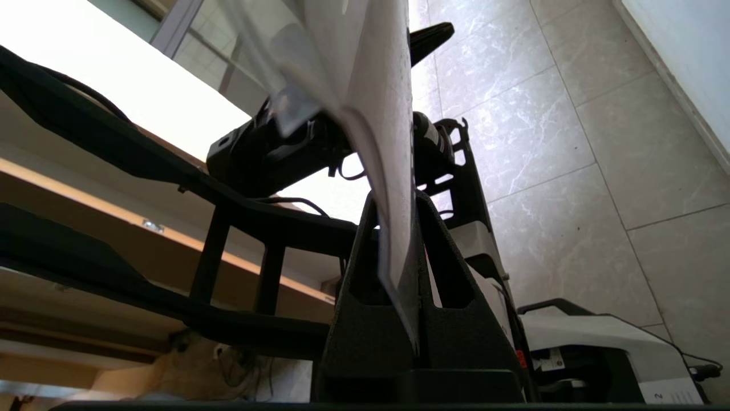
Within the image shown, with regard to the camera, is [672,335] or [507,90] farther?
[507,90]

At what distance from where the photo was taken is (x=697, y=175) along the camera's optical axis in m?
1.14

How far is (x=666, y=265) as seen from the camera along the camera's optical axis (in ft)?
3.59

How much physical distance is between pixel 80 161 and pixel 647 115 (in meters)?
1.88

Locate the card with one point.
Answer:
(388, 171)

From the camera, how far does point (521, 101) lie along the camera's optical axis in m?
1.73

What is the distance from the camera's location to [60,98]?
175 millimetres

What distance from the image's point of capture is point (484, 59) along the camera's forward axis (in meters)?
2.03

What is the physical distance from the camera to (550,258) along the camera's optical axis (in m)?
1.33

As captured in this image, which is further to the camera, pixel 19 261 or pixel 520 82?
pixel 520 82

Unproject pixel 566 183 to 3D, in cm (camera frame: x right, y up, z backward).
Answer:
(75.3, 9.0, -141.6)

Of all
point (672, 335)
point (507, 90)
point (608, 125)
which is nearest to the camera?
point (672, 335)

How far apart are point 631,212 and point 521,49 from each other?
105.0 centimetres

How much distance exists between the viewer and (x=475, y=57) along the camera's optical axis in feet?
6.87

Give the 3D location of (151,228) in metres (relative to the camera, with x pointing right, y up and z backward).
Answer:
(-0.681, -0.065, -1.166)

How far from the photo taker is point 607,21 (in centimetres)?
161.4

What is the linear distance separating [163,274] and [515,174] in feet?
4.67

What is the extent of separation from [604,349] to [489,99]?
131.4 centimetres
